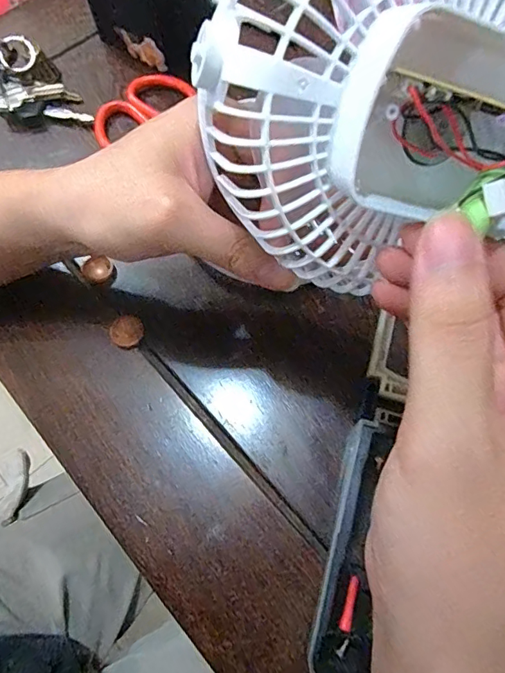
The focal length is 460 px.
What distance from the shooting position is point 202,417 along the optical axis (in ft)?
0.934

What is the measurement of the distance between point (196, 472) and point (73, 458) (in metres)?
0.073

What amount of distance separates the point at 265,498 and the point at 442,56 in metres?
0.222

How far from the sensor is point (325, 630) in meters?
0.227

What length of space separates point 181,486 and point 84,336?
11.6 cm

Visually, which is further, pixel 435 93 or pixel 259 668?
pixel 259 668

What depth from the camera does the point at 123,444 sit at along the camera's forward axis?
0.278 metres

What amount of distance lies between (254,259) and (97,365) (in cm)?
14.3

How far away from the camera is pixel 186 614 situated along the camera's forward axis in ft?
0.795

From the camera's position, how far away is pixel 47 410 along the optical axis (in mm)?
285

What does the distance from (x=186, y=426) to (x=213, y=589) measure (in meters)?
0.089

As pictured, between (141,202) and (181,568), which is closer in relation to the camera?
(141,202)

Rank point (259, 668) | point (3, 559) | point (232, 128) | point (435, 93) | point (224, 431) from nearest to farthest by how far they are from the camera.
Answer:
point (435, 93), point (232, 128), point (259, 668), point (224, 431), point (3, 559)

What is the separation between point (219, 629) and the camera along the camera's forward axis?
0.788 ft

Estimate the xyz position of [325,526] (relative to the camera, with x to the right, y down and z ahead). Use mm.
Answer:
(40, 103, 252)

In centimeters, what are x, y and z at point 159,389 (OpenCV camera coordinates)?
(-5.8, 3.3, 29.0)

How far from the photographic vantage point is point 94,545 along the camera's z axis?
1.347 ft

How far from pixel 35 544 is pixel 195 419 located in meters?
0.228

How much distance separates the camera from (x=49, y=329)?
0.996 ft

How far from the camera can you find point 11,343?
11.82 inches

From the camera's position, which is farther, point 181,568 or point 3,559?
point 3,559

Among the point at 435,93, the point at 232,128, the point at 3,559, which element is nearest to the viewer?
the point at 435,93

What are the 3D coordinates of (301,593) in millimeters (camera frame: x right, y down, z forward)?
(25, 134, 242)
